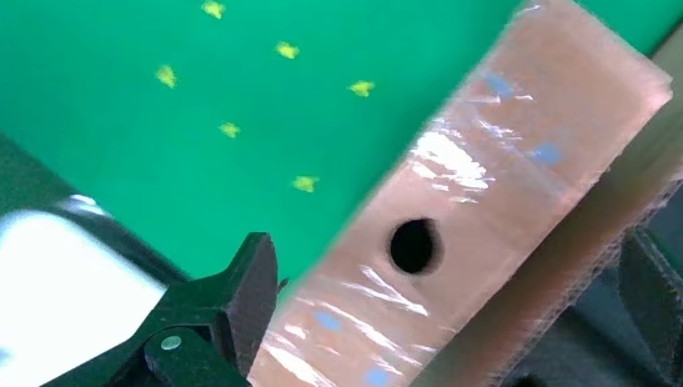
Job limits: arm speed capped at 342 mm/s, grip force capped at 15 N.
Query: What's the range from the camera to the carton wall at pixel column 448, row 271? Answer in cm. Number only.
Result: 17.9
Query: Judge whether the spot at column 317, row 214 lies more than 20 cm away from the camera. (yes/no)
Result: Yes
Query: Depth reading at the spot at column 555, row 150? Answer in cm. Number only.
Result: 16.5
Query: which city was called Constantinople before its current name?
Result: Istanbul
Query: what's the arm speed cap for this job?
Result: The arm speed is capped at 342 mm/s.
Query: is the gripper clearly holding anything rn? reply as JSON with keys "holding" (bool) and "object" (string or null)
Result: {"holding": false, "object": null}
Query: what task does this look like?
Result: It looks like the gripper is working around a taped cardboard piece with a hole in it, but the exact task isn't clear.
Query: How far into the scene is the spot at column 365, row 88, counting from the camera? Answer in cm. Number only.
Result: 40.1
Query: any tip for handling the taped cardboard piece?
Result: Grip gently, don't crush it
